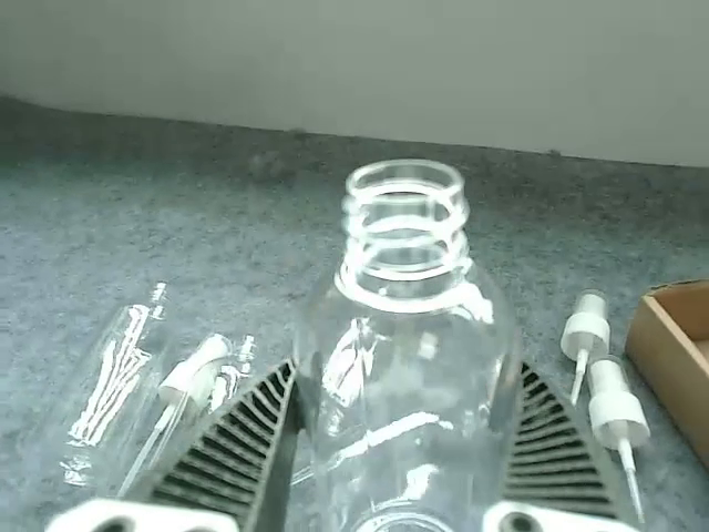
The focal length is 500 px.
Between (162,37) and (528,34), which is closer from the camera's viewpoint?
(528,34)

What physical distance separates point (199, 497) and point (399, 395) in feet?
0.161

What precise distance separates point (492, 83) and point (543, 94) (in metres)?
0.043

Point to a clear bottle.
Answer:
(404,355)

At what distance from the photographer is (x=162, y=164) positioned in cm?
48.2

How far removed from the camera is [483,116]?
1.480ft

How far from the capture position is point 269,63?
0.490 metres

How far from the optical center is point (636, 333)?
10.05 inches

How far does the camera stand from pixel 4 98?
645mm

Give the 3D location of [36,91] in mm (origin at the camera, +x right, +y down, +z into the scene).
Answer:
(-413, -218, 621)

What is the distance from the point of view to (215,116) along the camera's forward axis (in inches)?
21.65

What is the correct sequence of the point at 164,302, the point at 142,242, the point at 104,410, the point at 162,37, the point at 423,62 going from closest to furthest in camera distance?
1. the point at 104,410
2. the point at 164,302
3. the point at 142,242
4. the point at 423,62
5. the point at 162,37

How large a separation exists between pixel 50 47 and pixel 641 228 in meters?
0.638

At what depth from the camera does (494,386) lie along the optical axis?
12.6 centimetres

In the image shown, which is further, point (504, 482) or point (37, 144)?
point (37, 144)

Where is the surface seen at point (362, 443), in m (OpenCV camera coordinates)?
(-0.001, 0.045, 0.127)

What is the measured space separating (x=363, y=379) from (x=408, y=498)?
33 millimetres

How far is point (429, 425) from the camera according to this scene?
12.2 cm
